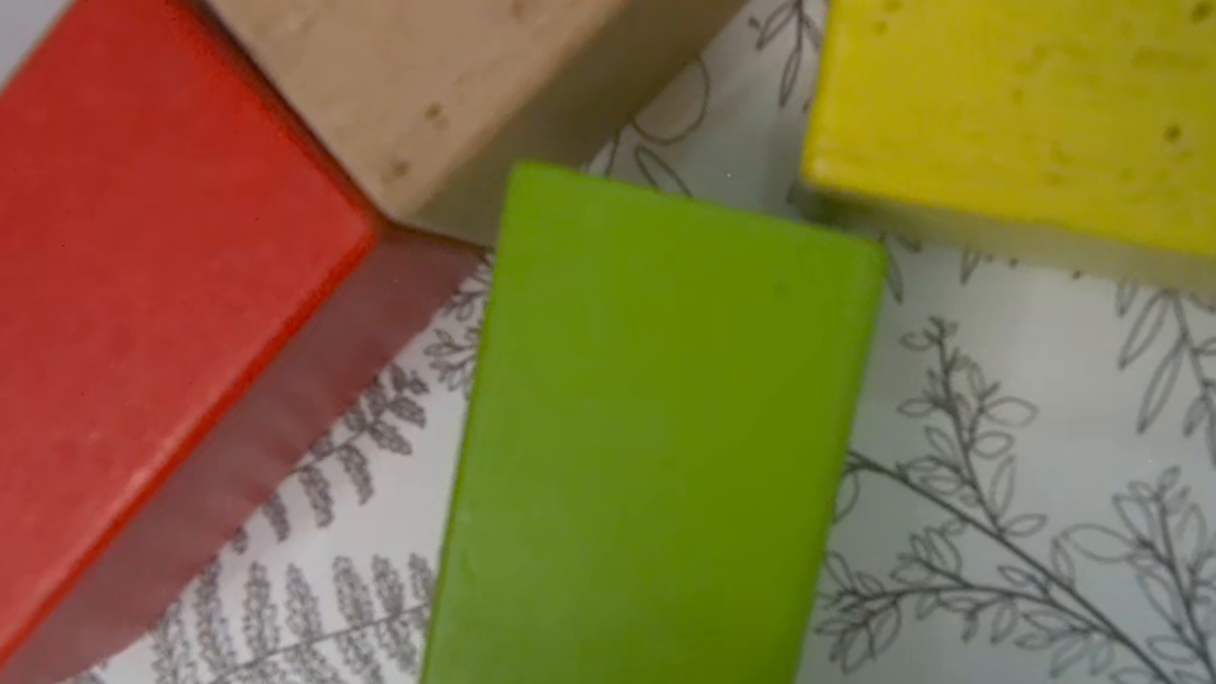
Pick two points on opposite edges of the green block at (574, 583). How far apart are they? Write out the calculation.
True span ≈ 2.9 cm
Opposite edges: (441, 554), (803, 634)
Span in the image = √((803 - 441)² + (634 - 554)²) = 371 px
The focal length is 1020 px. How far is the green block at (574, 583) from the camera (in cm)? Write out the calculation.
Depth = focal length · true span / span in the image = 1020 · 2.9 / 371 = 8.0 cm
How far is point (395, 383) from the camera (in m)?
0.11
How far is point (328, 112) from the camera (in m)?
0.08
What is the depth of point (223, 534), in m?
0.11
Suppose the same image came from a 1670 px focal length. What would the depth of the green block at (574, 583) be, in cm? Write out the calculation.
Depth = focal length · true span / span in the image = 1670 · 2.9 / 371 = 13.1 cm
